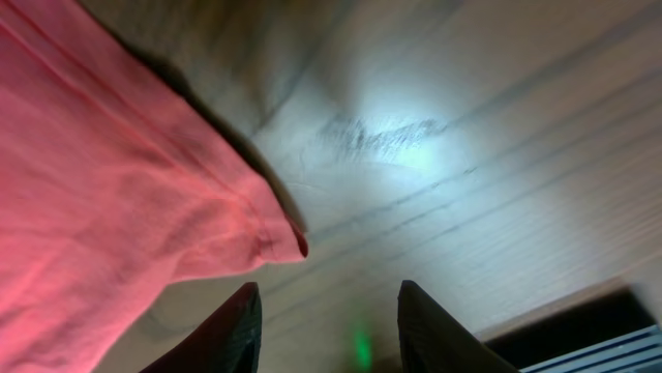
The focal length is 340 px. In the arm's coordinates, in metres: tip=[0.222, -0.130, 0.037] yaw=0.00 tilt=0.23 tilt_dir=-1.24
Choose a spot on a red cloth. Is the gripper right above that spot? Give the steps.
Red cloth: at (139, 208)
Going straight down, the gripper lands at: (318, 193)
Offset right in the image ≈ -0.074 m
Offset up in the image ≈ -0.005 m
Image right, in the arm's axes = (cos(yaw), sin(yaw)) = (cos(0.00), sin(0.00)) = (1.000, 0.000)
Image up, in the arm's axes = (-sin(yaw), cos(yaw)) = (0.000, 1.000)
Move = offset right × image right + offset up × image up = -0.074 × (1.000, 0.000) + (-0.005) × (0.000, 1.000) = (-0.074, -0.005) m
Goal = tip + move = (0.222, -0.130) + (-0.074, -0.005) = (0.148, -0.135) m
Distance to move = √((-0.074)² + (-0.005)²) = 0.074 m
Lined up (within 0.02 m)? 0.074 ≥ 0.02, so no
